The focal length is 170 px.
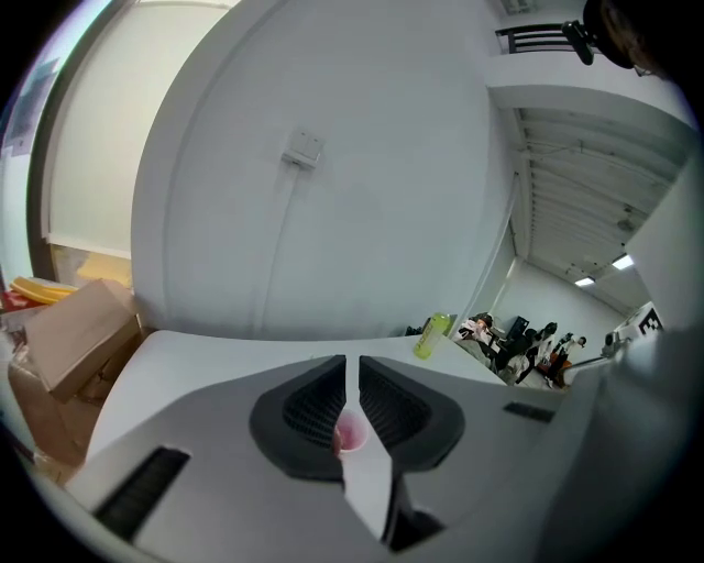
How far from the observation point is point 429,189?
59.2 cm

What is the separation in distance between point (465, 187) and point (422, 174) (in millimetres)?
400

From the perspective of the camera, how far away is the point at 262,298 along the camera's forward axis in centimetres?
44.4

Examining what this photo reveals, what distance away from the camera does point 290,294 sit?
487mm

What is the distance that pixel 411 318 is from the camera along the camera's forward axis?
0.949 metres

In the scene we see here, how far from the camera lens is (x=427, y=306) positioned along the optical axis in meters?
0.995

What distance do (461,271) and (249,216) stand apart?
128.6cm

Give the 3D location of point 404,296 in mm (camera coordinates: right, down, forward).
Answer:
(264, 80, 806)

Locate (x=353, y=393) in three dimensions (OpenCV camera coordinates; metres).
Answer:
(0.006, 0.277, 0.360)

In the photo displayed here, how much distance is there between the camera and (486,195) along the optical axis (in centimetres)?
88.7

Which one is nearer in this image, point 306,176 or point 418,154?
point 306,176

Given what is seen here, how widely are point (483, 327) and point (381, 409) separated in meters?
4.594

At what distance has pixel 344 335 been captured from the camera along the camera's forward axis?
697 millimetres

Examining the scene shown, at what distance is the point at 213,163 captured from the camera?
249mm

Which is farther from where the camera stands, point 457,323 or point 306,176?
point 457,323

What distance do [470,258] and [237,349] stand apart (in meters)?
1.443

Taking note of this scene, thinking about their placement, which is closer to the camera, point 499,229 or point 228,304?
point 228,304

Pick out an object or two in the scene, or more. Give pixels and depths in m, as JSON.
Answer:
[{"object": "pink cup", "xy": [350, 434], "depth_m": 0.225}]
